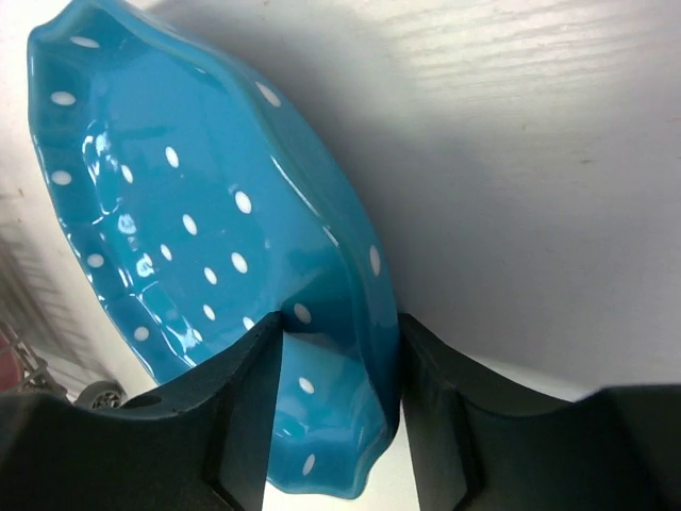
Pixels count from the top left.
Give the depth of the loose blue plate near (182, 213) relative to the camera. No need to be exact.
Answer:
The distance from the camera to the loose blue plate near (182, 213) is 0.17 metres.
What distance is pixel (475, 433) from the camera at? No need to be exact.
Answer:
From where the picture was taken, pixel (475, 433) is about 0.06 metres away.
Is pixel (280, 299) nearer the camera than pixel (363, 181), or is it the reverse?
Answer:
Of pixel (280, 299) and pixel (363, 181), the shallower in depth is pixel (363, 181).
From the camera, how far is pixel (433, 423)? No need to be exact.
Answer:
The range from the camera to pixel (433, 423) is 0.09 metres.
